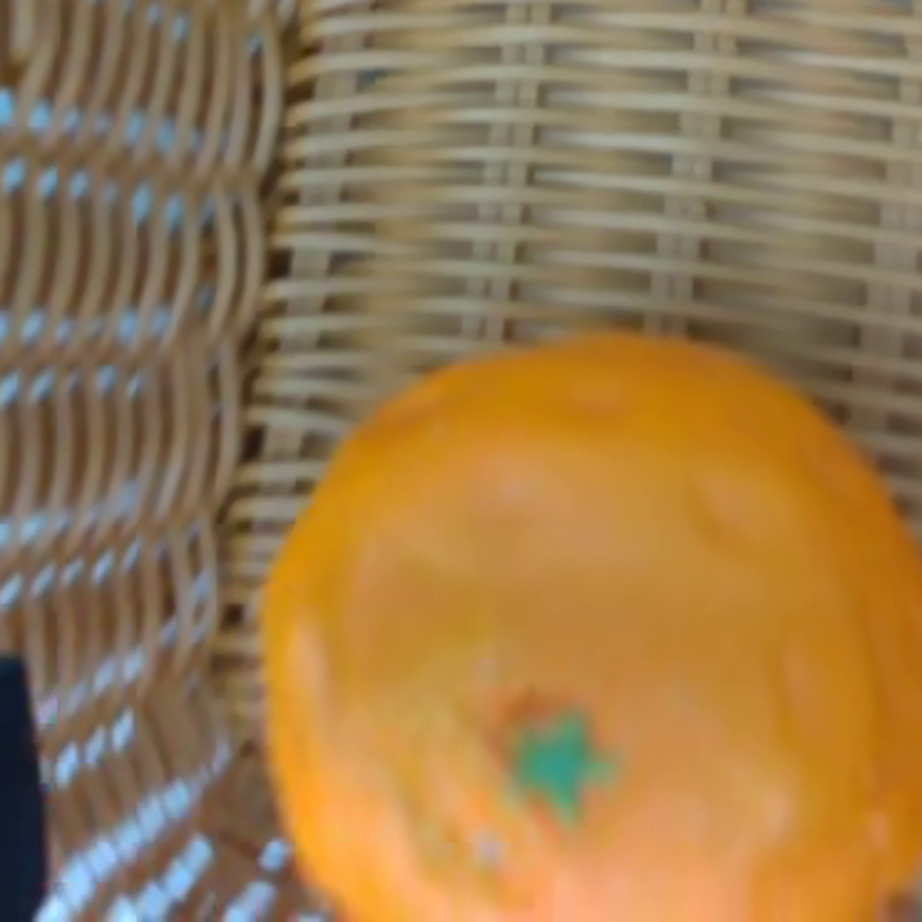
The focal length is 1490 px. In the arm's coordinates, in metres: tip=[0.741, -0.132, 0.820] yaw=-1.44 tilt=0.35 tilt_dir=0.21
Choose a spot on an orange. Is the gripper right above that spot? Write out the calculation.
Orange: at (610, 637)
Spot straight below the gripper: (588, 670)
Gap right in the picture ≈ 0.002 m
Gap up in the picture ≈ 0.003 m
Picture right, in the arm's axes = (cos(yaw), sin(yaw)) = (cos(-1.44), sin(-1.44)) = (0.130, -0.991)
Picture up, in the arm's axes = (-sin(yaw), cos(yaw)) = (0.991, 0.130)
Move = gap right × picture right + gap up × picture up = 0.002 × (0.130, -0.991) + 0.003 × (0.991, 0.130) = (0.003, -0.002) m
Goal = tip + move = (0.741, -0.132) + (0.003, -0.002) = (0.744, -0.134) m
Distance to move = √(0.003² + (-0.002)²) = 0.004 m
Lined up (within 0.02 m)? 0.004 < 0.02, so yes
